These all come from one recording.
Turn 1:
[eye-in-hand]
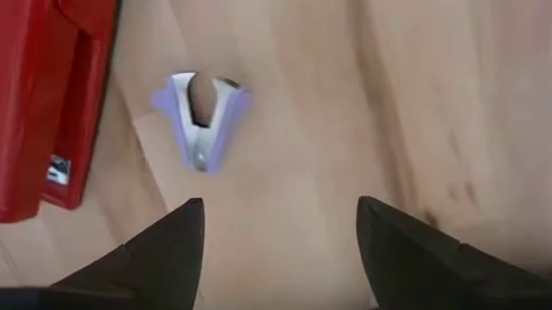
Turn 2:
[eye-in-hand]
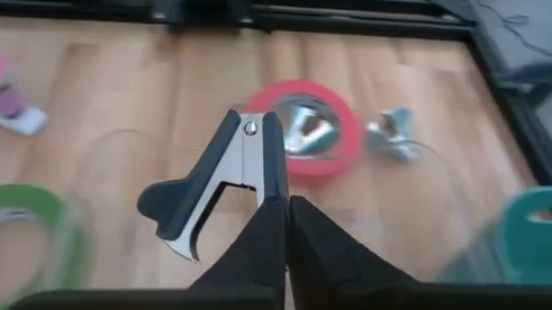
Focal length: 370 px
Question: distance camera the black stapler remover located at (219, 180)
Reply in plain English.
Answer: It's roughly 14.8 cm from the lens.

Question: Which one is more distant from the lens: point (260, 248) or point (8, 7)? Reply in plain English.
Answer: It would be point (8, 7).

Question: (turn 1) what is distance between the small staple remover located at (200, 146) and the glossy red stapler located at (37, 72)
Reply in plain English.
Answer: Looks like 8.5 cm.

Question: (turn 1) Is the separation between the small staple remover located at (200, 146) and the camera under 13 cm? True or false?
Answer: false

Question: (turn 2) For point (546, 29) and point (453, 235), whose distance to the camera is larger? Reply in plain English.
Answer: Point (546, 29) is further away.

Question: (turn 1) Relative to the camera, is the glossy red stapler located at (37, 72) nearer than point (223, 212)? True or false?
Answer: true

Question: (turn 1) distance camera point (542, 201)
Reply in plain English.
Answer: The camera is 21.1 cm from point (542, 201).

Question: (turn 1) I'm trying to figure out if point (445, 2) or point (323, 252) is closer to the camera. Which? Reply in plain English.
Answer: Going with point (445, 2).

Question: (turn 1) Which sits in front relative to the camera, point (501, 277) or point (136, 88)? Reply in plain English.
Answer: Looks like point (501, 277).

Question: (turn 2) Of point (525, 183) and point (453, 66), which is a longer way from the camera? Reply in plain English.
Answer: Point (453, 66), by depth.

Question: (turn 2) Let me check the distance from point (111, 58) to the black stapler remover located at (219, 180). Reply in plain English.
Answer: Around 34.1 cm.

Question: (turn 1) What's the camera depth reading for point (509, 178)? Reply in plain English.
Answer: Somewhere near 20.8 cm.

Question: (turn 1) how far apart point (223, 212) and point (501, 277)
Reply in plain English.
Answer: That's roughly 17.6 cm.

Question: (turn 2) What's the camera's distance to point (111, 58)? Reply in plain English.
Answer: 41.7 cm from the camera.

